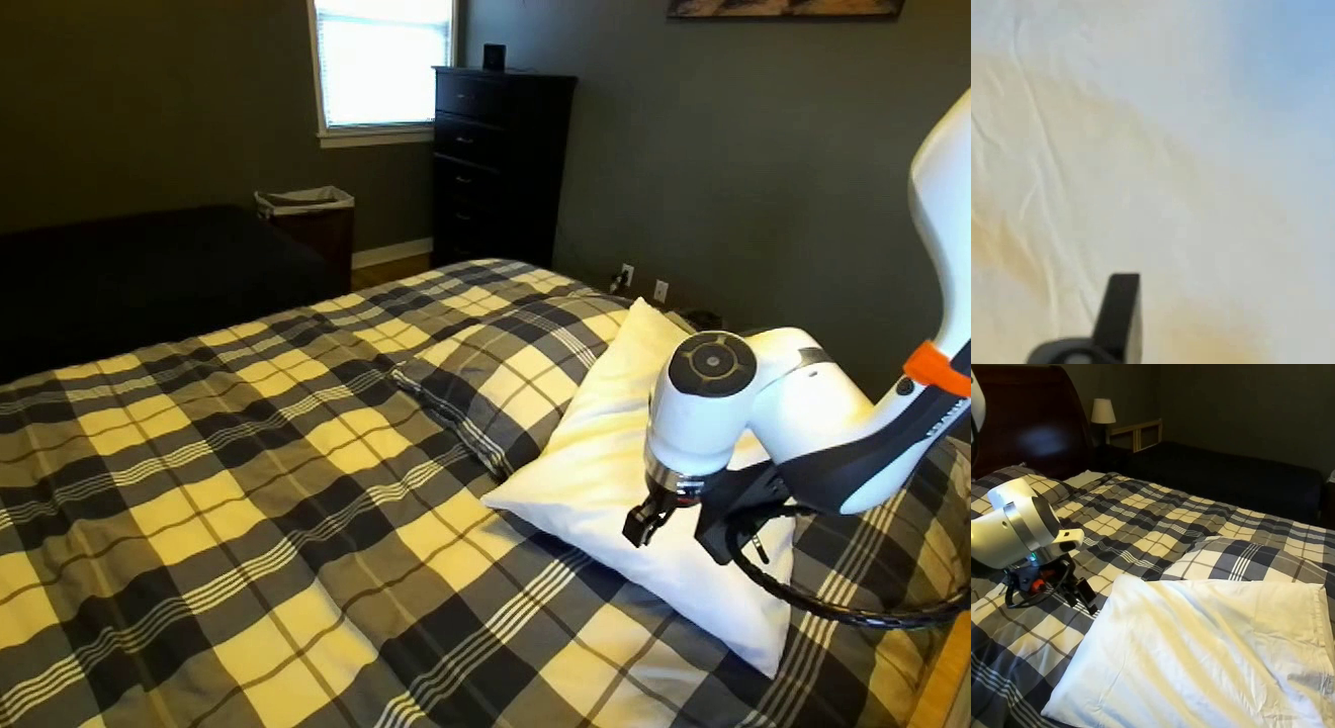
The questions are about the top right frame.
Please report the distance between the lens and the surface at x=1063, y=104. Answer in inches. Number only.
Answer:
9.9
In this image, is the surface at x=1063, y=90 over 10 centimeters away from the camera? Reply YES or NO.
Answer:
YES
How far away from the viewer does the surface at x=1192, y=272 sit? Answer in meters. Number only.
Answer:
0.245
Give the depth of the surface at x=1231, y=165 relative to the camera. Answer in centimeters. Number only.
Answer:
23.0
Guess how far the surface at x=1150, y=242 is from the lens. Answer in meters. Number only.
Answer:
0.247
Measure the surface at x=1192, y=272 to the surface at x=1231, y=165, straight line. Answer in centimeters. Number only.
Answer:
4.4
